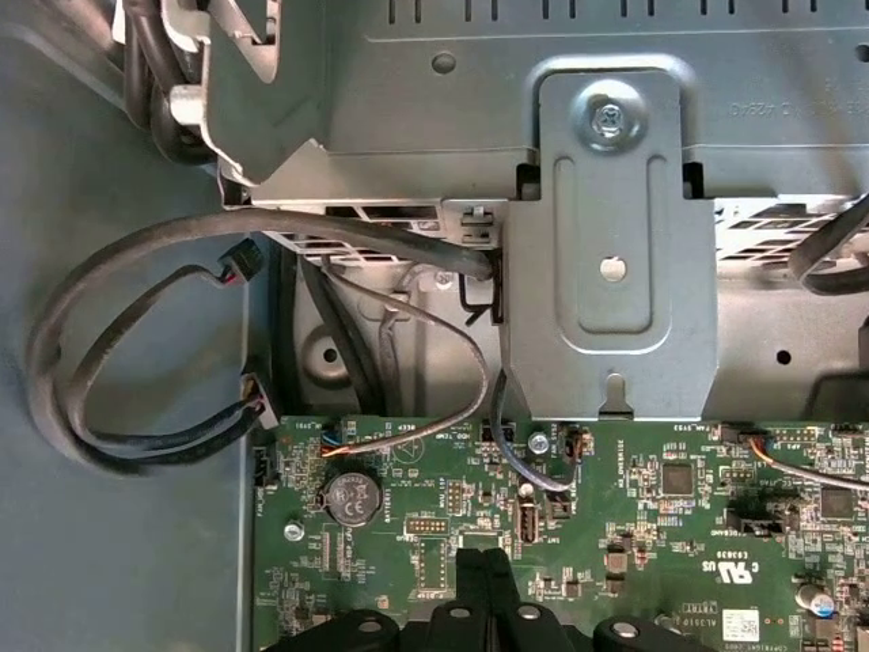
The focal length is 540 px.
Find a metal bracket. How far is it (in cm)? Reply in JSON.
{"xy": [611, 257], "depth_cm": 12.6}
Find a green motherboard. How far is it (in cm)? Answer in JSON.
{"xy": [676, 533], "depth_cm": 20.1}
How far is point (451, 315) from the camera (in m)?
0.23
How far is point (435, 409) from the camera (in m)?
0.22
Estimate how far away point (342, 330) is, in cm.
22.2
